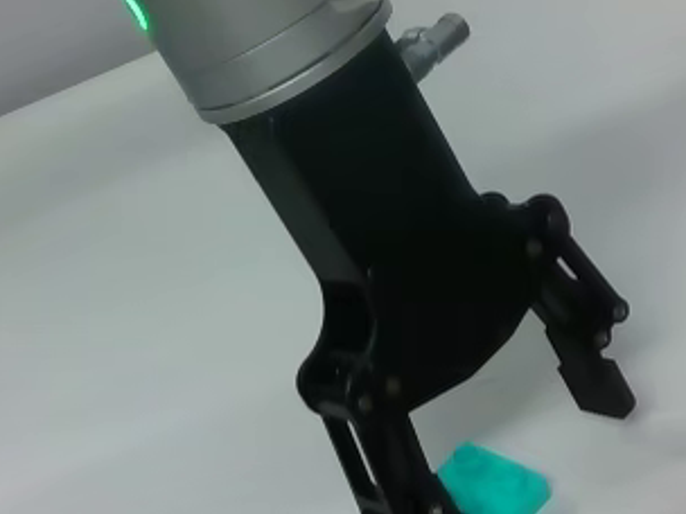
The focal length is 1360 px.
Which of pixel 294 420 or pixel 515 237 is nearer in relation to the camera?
pixel 515 237

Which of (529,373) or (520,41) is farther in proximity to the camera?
(520,41)

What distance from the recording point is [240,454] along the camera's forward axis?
1.536 ft

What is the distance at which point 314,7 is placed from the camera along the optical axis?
0.306 m

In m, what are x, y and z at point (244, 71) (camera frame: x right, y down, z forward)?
(-0.022, -0.042, 0.311)

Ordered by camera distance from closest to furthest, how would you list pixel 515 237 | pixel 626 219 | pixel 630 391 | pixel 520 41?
pixel 515 237 → pixel 630 391 → pixel 626 219 → pixel 520 41

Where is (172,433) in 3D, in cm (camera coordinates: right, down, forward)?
(-6.1, 6.4, 48.7)

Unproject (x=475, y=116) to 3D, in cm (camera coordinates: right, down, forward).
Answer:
(5.6, -6.0, 58.3)

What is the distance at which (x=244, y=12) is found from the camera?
30.3 centimetres

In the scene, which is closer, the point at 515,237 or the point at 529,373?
the point at 515,237

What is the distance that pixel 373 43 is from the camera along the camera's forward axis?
0.319 metres

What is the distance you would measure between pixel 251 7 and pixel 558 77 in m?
0.304

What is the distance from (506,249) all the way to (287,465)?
0.137 meters

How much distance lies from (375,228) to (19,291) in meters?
0.294

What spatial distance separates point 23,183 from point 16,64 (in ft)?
0.357

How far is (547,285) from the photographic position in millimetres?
389

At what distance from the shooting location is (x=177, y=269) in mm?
565

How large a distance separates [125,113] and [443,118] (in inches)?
7.03

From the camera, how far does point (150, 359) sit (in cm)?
52.4

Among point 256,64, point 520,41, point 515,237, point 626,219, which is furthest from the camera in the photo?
point 520,41

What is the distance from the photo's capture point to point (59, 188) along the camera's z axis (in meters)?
0.646

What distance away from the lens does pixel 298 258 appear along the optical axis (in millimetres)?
544

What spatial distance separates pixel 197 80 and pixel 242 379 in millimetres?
201
